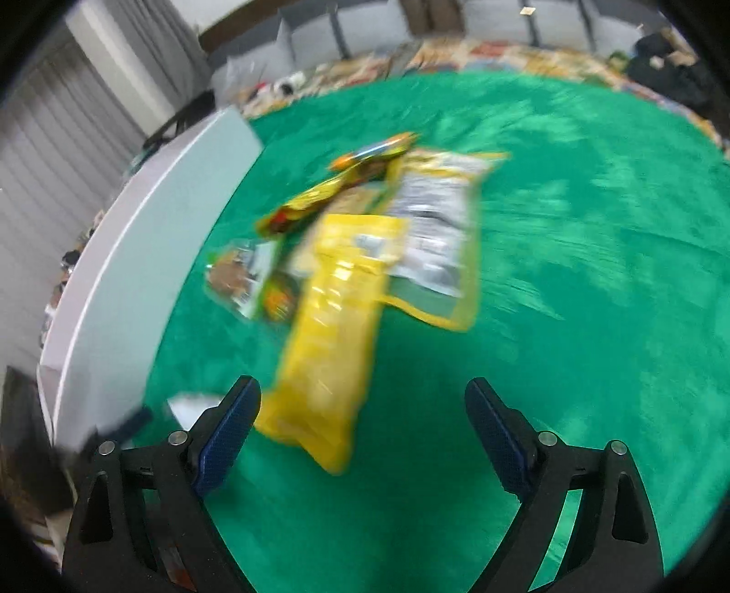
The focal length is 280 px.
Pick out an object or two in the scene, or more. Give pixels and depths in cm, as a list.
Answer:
- yellow packet (330, 329): 16.2 cm

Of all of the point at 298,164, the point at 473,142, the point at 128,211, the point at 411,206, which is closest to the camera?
the point at 411,206

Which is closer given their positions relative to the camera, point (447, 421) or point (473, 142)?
point (447, 421)

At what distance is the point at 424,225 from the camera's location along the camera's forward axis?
0.175m

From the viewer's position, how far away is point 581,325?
13.0 centimetres

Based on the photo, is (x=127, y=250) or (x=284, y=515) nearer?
(x=284, y=515)

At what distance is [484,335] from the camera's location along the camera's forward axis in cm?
15.1

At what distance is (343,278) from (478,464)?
134 millimetres

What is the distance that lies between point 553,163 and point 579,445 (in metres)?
0.233

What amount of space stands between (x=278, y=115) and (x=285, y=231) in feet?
1.422

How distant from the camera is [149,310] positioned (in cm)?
24.0

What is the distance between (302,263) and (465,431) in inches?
6.06

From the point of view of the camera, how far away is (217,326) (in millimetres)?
228

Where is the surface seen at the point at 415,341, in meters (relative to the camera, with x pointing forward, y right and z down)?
(0.164, 0.033, 0.024)

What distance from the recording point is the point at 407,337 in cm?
16.7

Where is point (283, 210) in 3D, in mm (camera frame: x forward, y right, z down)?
(210, -62, -72)

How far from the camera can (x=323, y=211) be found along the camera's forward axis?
21.6cm

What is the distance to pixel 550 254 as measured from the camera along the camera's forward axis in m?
0.158
